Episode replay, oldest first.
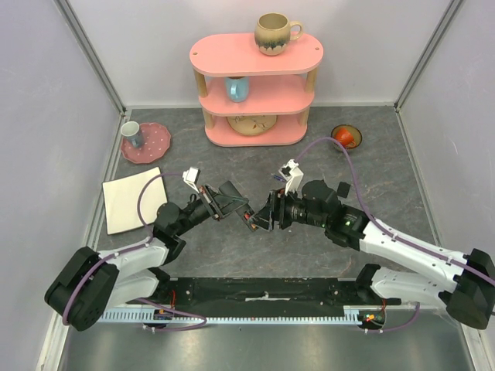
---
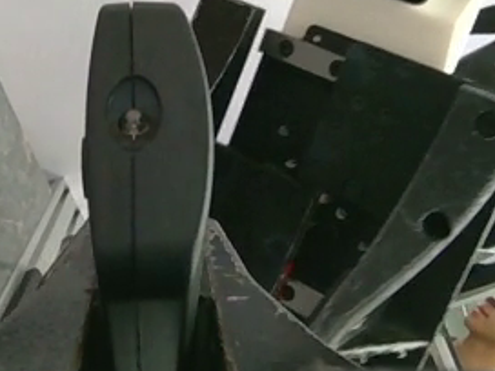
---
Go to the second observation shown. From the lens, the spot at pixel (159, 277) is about 76 mm away.
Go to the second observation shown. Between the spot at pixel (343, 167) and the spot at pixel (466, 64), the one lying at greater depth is the spot at pixel (466, 64).
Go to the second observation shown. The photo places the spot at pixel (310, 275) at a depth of 255 mm.
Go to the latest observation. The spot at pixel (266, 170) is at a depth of 247 mm.
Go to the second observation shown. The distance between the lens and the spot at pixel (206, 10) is 239 mm.
